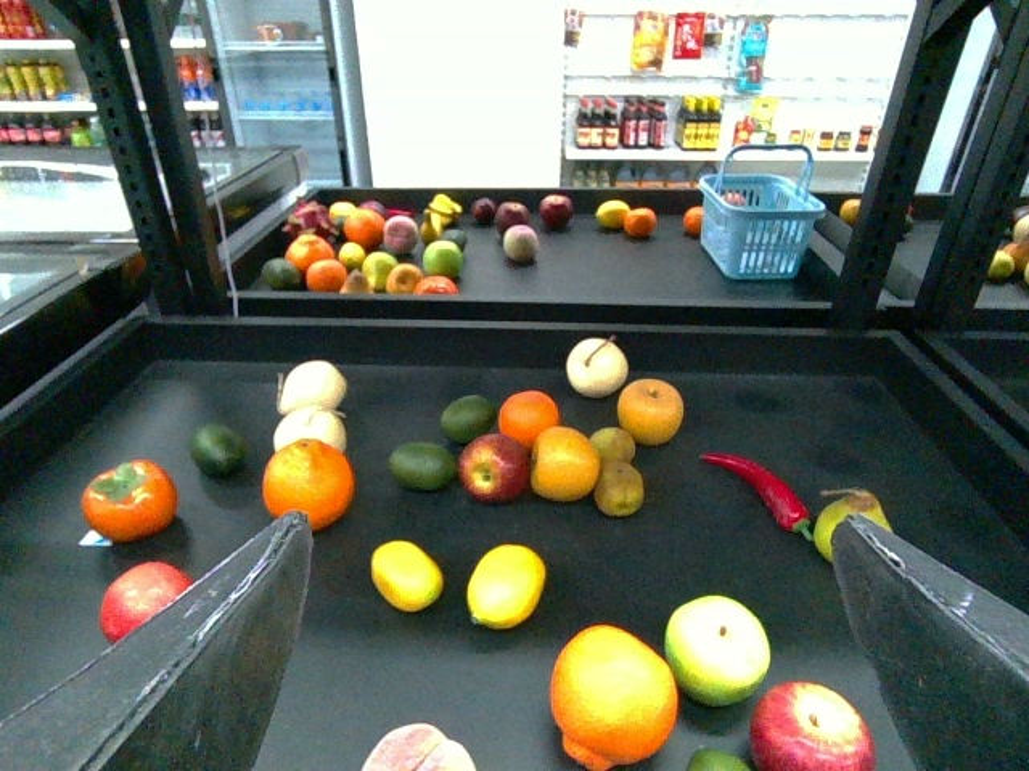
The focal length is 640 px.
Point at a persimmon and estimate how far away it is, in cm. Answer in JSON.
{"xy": [131, 500], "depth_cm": 65.6}
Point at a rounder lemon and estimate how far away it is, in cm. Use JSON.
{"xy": [405, 572], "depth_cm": 60.0}
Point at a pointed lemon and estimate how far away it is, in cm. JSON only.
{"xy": [507, 587], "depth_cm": 57.8}
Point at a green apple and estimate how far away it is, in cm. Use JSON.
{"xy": [719, 648], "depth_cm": 50.5}
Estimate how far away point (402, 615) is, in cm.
60.6
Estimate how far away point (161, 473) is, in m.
0.693
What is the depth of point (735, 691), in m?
0.498
